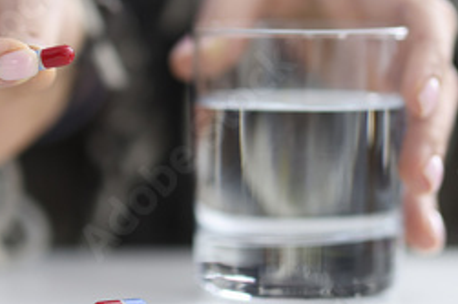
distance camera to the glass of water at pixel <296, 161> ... 50.8 cm
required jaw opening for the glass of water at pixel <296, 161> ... 6.8 cm
